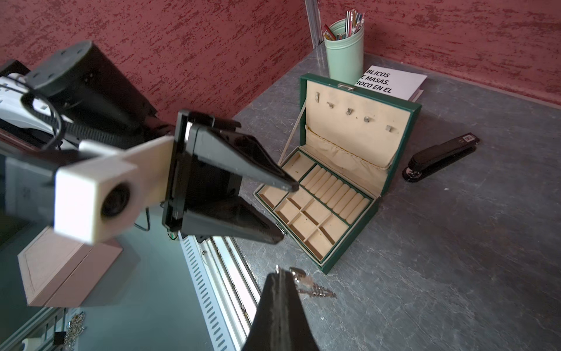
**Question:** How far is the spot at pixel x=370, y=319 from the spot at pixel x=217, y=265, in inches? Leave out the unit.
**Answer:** 13.5

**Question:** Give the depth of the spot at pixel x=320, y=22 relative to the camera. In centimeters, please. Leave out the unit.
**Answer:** 81.2

